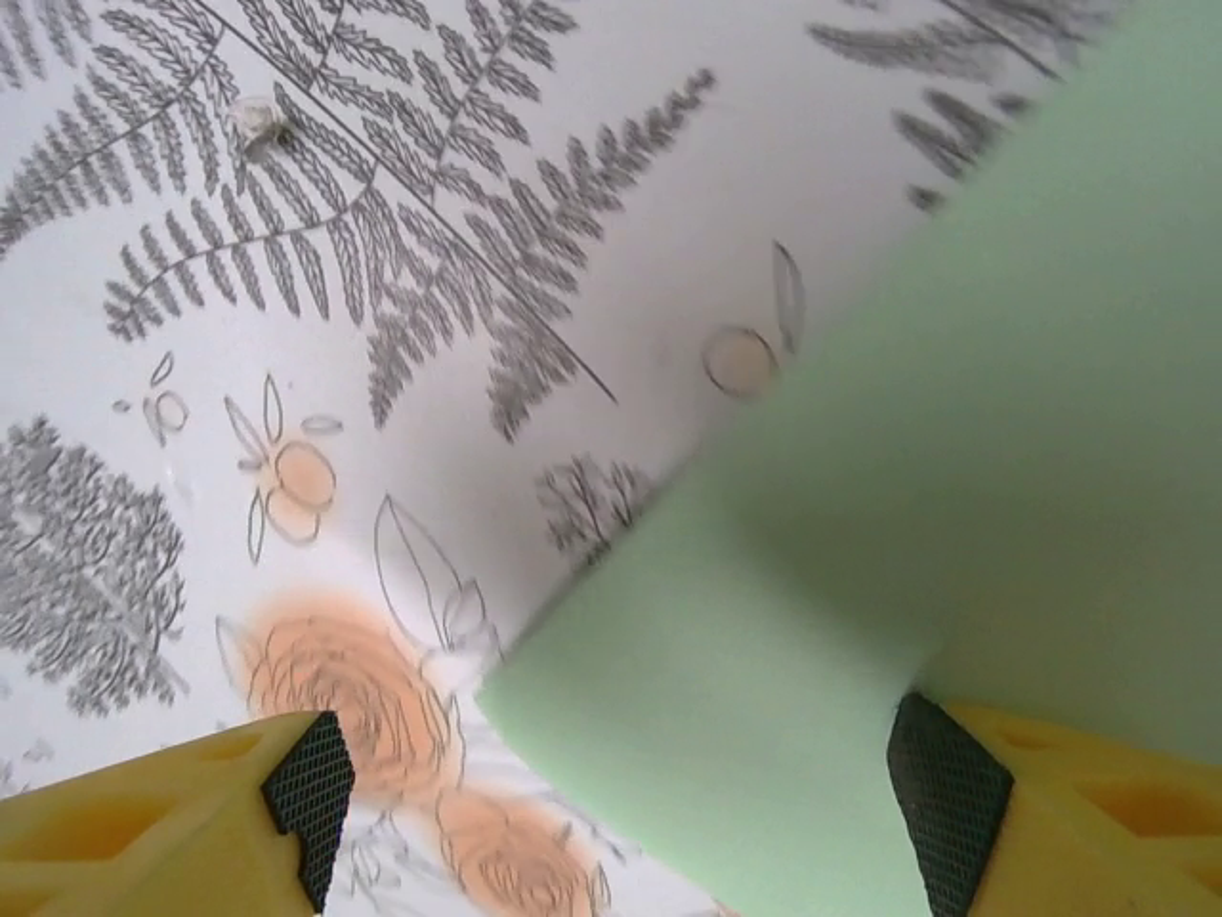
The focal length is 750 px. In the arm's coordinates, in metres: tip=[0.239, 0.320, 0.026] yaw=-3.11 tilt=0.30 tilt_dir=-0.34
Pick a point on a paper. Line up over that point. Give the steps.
Paper: pixel (917, 478)
Spot straight below the gripper: (652, 677)
Offset right in the picture ≈ 0.032 m
Offset up in the picture ≈ 0.033 m
Picture right, in the arm's axes = (cos(yaw), sin(yaw)) = (cos(-3.11), sin(-3.11)) = (-1.000, -0.032)
Picture up, in the arm's axes = (-sin(yaw), cos(yaw)) = (0.032, -1.000)
Move = offset right × picture right + offset up × picture up = 0.032 × (-1.000, -0.032) + 0.033 × (0.032, -1.000) = (-0.031, -0.034) m
New position = tip + move = (0.239, 0.320) + (-0.031, -0.034) = (0.208, 0.286) m
Distance to move = √((-0.031)² + (-0.034)²) = 0.046 m
Lined up before the move (within 0.02 m)? 0.046 ≥ 0.02, so no
